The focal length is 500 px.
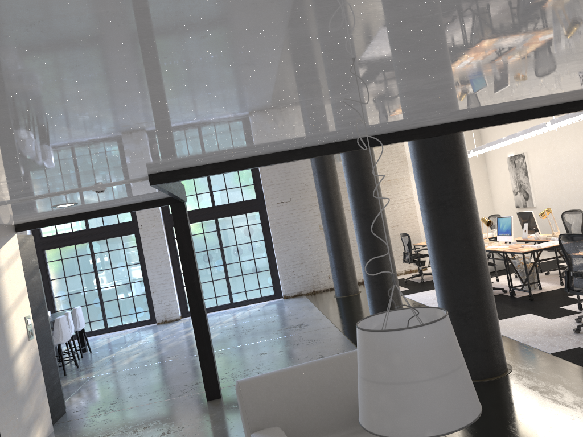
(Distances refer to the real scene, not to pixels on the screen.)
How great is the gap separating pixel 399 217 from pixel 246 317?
4571 mm

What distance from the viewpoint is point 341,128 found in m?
3.26

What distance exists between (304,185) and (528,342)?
7.44 meters

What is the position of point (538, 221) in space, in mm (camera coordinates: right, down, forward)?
(5312, -101, 10865)

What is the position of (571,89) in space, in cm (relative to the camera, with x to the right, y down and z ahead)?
(188, -92, 340)

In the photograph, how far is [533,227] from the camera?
8438 mm

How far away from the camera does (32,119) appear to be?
1831 millimetres

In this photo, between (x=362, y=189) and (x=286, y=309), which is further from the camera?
(x=286, y=309)

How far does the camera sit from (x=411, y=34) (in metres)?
1.68

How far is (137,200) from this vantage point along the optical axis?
17.4ft

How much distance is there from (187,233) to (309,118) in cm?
313

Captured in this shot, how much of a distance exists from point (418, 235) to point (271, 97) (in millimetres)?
10816

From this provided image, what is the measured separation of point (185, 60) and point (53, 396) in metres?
5.52

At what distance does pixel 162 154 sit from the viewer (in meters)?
2.98

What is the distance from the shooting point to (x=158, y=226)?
11838 mm

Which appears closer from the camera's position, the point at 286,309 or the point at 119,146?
the point at 119,146

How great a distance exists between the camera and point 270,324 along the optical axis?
366 inches

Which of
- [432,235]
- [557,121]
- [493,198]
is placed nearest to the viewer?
[432,235]

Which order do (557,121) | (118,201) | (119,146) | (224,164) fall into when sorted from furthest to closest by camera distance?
(557,121) > (118,201) > (224,164) > (119,146)

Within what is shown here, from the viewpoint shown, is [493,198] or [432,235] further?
[493,198]

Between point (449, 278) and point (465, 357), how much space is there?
75cm

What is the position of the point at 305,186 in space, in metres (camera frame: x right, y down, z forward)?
(0.34, -0.95, 12.19)

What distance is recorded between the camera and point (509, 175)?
11553mm
